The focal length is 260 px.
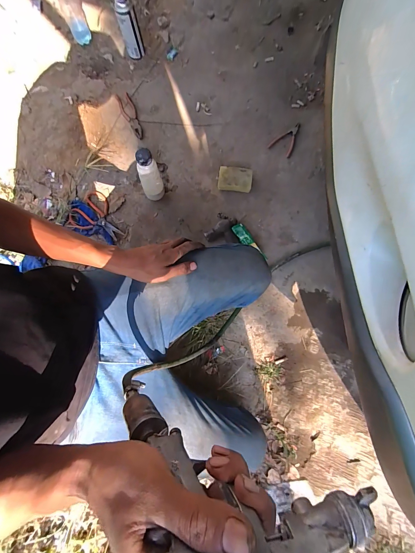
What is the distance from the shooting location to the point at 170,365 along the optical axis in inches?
20.51

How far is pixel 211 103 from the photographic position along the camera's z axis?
954mm

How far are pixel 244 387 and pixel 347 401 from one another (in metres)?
0.276

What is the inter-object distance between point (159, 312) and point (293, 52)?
1096mm

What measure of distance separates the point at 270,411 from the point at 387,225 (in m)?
0.593

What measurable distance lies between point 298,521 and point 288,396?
594mm

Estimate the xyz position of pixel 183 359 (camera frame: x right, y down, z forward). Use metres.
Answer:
(-0.053, 0.183, 0.560)

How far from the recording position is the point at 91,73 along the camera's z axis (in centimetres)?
103.6

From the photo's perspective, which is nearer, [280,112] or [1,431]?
[1,431]

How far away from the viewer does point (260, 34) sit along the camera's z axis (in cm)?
102.3

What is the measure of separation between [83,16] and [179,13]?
396mm

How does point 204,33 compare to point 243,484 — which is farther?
point 204,33

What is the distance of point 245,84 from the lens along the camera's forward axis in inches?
39.45

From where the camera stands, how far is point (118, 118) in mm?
939

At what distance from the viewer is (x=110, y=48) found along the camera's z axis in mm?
1061

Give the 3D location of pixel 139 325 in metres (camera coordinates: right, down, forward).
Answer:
(-0.134, 0.098, 0.507)

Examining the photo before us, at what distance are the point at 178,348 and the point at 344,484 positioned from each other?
0.541 meters

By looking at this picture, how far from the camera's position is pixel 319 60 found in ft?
3.133

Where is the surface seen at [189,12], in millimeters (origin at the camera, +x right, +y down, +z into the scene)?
(-73, -1098, 1120)

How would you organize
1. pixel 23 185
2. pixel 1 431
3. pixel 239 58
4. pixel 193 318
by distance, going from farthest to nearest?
pixel 239 58
pixel 23 185
pixel 193 318
pixel 1 431

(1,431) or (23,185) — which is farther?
(23,185)

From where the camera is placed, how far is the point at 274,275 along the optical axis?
774 mm

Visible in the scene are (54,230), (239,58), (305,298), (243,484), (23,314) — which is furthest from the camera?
(239,58)
